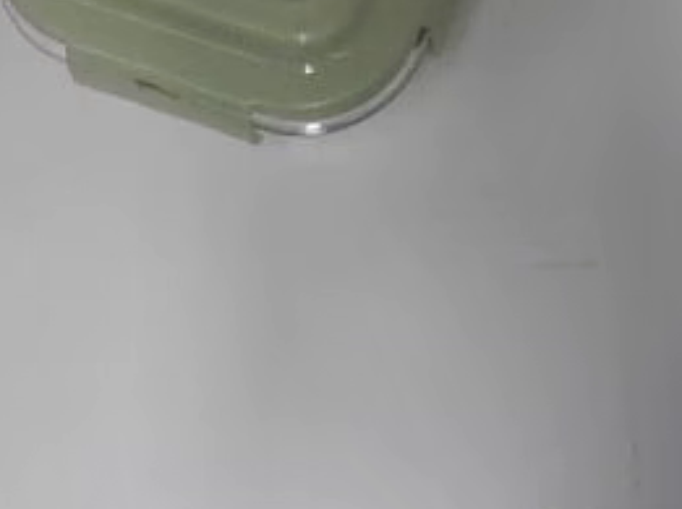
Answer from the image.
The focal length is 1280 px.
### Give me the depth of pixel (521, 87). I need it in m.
0.332 metres

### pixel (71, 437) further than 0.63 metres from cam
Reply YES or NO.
NO

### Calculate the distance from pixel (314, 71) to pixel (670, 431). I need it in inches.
4.8 inches

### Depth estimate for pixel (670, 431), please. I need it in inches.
12.3 inches

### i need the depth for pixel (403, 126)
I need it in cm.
33.2 centimetres

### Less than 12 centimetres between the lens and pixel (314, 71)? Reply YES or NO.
NO

